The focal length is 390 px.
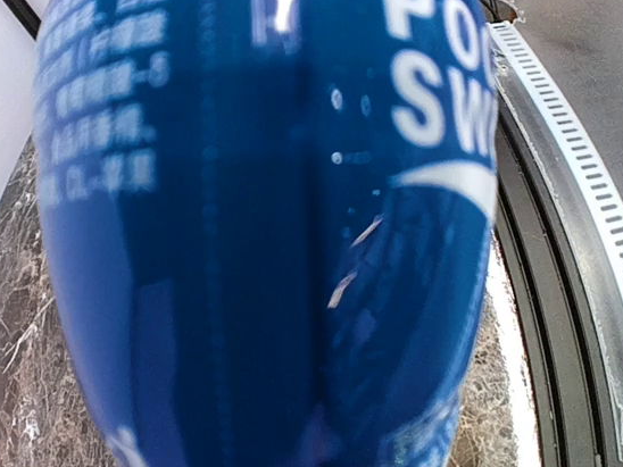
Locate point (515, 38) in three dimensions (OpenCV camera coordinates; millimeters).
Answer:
(248, -230, 384)

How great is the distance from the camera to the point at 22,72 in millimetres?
618

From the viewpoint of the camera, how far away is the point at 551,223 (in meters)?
0.275

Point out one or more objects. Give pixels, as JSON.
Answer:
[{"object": "blue label", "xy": [260, 233]}]

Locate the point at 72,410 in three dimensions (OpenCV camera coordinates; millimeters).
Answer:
(-228, 175, 302)

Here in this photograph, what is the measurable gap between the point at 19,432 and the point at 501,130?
588mm

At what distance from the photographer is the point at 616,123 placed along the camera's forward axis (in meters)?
0.294

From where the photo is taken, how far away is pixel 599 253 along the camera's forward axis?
250mm

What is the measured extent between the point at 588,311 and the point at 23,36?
1039 millimetres

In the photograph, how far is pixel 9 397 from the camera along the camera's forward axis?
326 millimetres

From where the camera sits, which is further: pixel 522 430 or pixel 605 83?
pixel 605 83

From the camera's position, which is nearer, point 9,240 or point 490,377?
point 490,377

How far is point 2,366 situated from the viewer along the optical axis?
1.144 feet

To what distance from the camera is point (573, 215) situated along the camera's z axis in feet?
0.890

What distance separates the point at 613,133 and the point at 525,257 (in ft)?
0.561

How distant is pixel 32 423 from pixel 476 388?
16.52 inches

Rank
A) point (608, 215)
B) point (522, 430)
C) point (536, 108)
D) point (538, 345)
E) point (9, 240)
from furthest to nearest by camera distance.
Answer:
1. point (9, 240)
2. point (536, 108)
3. point (608, 215)
4. point (538, 345)
5. point (522, 430)

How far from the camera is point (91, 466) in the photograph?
0.885 ft
